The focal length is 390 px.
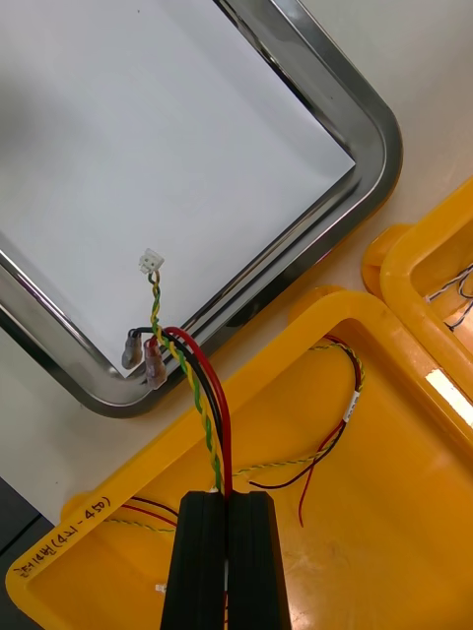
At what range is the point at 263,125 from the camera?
0.783 feet

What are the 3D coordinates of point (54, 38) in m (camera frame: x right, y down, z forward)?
(-0.107, -0.170, 0.236)

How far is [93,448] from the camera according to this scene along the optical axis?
0.306 m

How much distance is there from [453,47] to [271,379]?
22.0 centimetres

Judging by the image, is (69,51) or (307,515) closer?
(69,51)

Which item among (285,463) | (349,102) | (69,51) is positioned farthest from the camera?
(285,463)

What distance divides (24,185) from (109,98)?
0.265ft

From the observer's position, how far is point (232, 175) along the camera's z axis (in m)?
0.247

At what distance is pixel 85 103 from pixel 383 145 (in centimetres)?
18.3

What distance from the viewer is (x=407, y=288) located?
7.61 inches

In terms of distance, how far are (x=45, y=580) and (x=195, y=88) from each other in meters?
0.343

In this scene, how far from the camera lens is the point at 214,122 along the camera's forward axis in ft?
0.789

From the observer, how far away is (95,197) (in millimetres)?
256

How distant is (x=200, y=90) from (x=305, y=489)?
286mm

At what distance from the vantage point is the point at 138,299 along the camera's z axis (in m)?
0.270

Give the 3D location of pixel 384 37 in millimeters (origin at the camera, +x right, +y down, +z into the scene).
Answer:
(92, -163, 226)

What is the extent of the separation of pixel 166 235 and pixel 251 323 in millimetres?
83

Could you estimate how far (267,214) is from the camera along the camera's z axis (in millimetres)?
250

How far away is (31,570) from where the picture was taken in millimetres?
251

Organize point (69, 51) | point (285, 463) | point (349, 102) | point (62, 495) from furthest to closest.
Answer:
1. point (62, 495)
2. point (285, 463)
3. point (69, 51)
4. point (349, 102)

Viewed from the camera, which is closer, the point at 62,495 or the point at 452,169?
the point at 452,169

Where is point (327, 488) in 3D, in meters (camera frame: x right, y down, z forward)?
(0.075, 0.132, 0.293)

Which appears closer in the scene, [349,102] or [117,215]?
[349,102]
